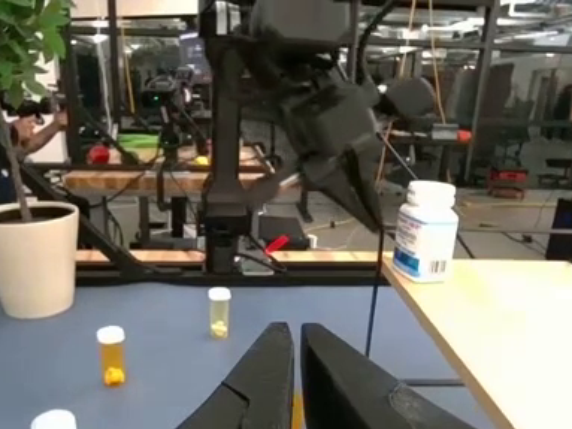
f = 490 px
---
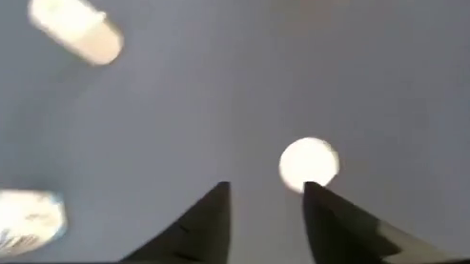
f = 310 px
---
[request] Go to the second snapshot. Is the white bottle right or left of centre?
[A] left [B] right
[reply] A
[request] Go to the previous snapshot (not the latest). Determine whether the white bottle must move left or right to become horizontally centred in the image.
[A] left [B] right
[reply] A
